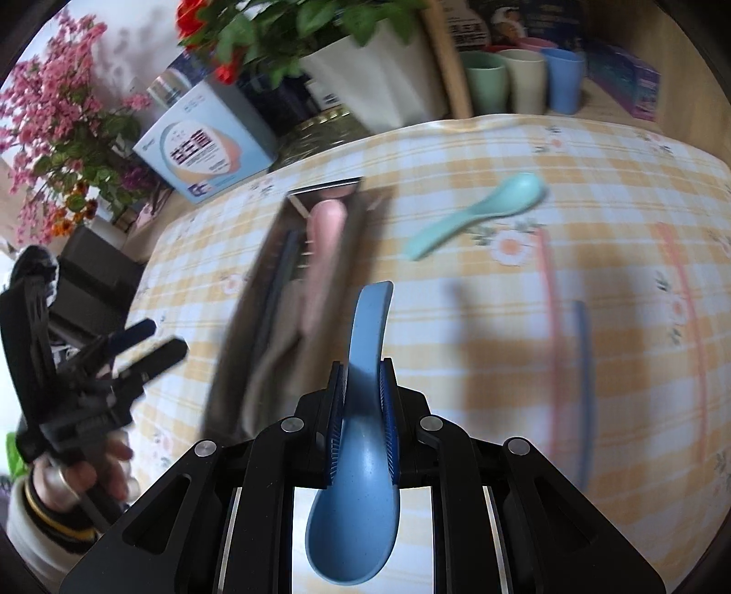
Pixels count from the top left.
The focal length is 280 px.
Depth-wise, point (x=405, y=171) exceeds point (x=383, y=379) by 19.3 centimeters.
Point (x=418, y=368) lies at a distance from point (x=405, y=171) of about 22.0 centimeters.
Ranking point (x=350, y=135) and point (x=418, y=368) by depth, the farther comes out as point (x=350, y=135).
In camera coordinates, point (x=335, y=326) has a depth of 23.5 centimeters.
